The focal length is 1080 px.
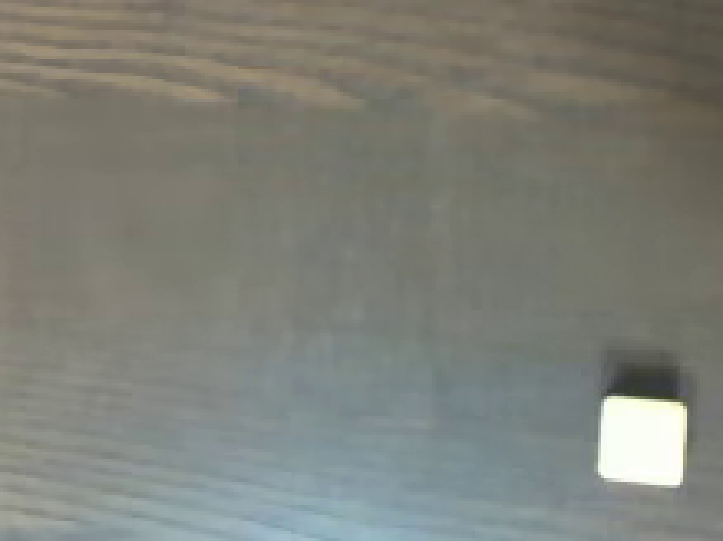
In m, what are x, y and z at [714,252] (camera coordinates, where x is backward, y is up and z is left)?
(-0.427, 0.007, -0.144)

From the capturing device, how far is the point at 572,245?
43.7 centimetres

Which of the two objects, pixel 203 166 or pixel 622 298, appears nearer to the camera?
pixel 622 298

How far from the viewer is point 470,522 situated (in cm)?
42.9

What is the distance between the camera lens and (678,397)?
42.2cm

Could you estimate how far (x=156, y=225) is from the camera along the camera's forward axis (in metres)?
0.468

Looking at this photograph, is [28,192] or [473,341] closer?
[473,341]

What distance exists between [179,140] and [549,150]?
0.160 meters

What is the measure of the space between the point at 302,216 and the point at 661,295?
6.01 inches

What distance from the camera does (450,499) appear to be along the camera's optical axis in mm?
432

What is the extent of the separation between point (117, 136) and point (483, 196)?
0.533ft

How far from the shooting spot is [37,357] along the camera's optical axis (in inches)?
18.41

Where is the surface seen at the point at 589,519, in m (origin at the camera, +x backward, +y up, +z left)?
(-0.422, -0.096, -0.089)

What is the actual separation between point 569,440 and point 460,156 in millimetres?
124

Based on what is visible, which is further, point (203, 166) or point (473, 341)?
point (203, 166)

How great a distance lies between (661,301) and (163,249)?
0.686 ft

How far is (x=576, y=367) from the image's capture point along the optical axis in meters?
0.431

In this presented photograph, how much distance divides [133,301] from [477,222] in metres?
0.148

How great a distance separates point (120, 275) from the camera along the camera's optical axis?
467mm

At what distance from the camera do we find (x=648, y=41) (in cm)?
44.3

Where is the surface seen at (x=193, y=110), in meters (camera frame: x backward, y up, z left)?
(-0.472, 0.071, 0.072)
